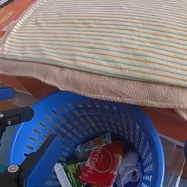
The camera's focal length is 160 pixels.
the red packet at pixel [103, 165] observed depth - 36 cm
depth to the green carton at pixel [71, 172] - 35 cm
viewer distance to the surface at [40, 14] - 32 cm
